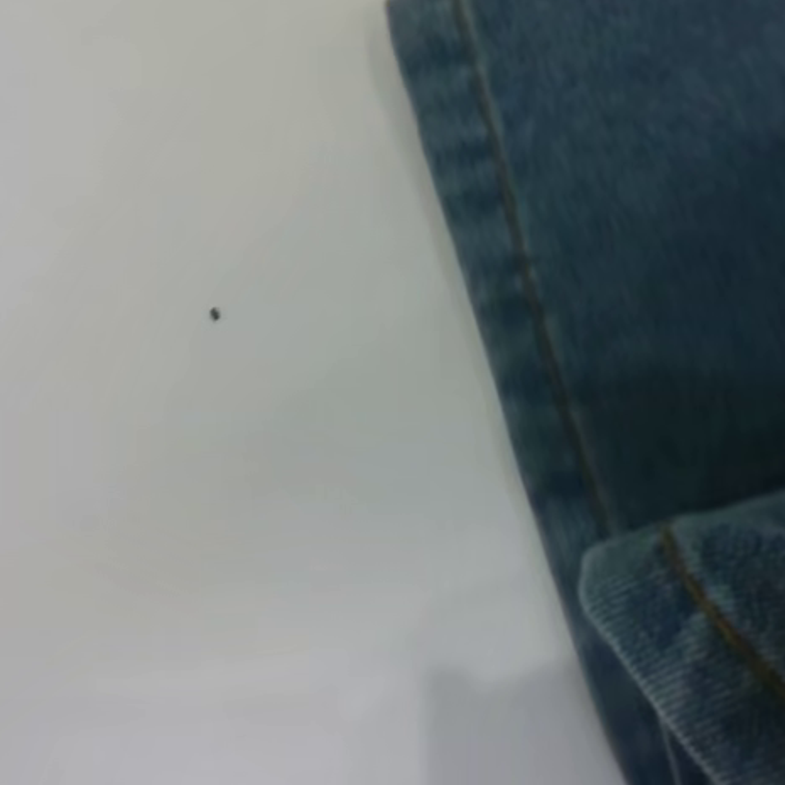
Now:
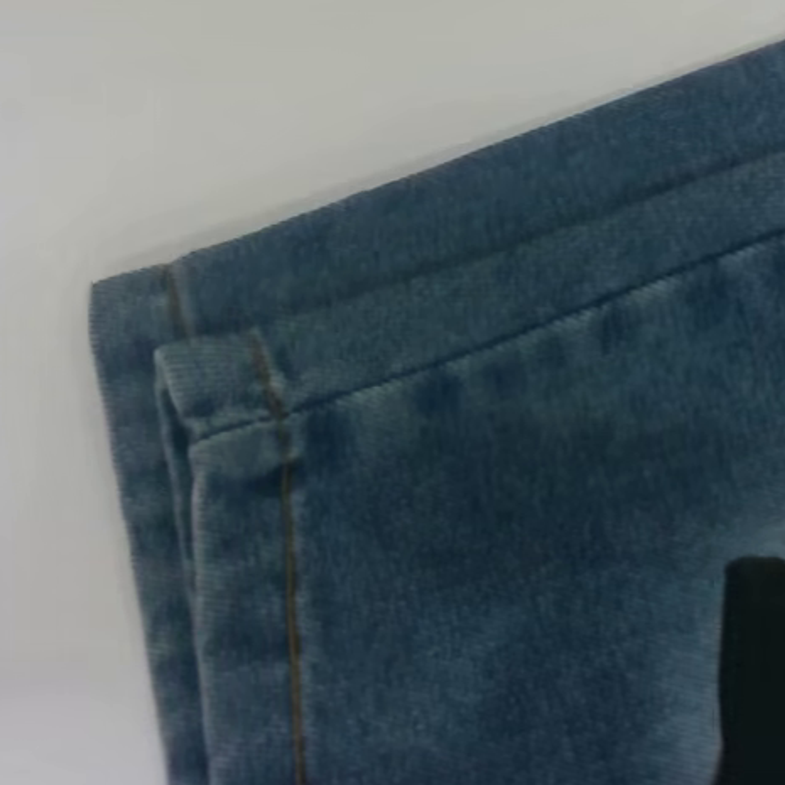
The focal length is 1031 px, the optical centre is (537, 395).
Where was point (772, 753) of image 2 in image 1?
on the gripper
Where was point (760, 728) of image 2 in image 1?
on the gripper
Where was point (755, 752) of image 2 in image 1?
on the gripper
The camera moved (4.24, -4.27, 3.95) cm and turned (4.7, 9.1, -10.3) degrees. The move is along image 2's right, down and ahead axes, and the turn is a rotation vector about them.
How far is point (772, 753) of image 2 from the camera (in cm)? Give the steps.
Match in image 1: it moves with the camera, so can't triangulate
Depth ≈ 8.5 cm
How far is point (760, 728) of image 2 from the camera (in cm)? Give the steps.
Match in image 1: it moves with the camera, so can't triangulate
Depth ≈ 9.0 cm
